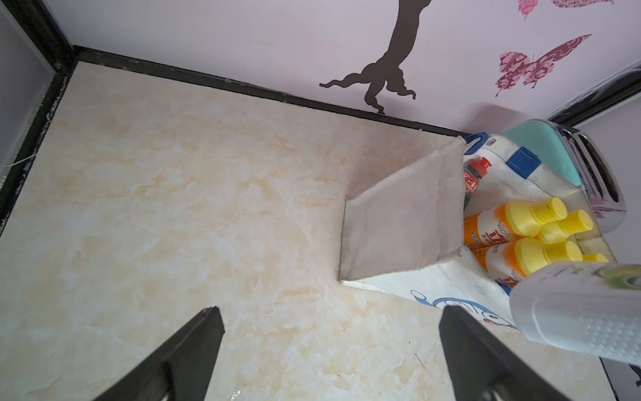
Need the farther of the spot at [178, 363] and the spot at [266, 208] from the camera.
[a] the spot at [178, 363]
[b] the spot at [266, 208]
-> [b] the spot at [266, 208]
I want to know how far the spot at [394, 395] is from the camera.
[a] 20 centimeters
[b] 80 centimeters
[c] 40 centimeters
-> [c] 40 centimeters
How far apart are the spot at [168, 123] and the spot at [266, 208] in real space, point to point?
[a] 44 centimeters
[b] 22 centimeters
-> [b] 22 centimeters
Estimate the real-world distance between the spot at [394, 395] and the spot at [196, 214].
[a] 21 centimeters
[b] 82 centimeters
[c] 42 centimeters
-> [c] 42 centimeters
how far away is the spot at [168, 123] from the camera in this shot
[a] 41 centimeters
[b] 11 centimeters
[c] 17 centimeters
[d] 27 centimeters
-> [a] 41 centimeters
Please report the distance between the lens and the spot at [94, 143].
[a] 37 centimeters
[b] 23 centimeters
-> [a] 37 centimeters
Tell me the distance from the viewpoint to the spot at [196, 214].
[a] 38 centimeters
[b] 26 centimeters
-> [a] 38 centimeters
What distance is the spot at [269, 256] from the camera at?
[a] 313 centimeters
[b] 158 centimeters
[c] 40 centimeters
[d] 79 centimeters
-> [c] 40 centimeters
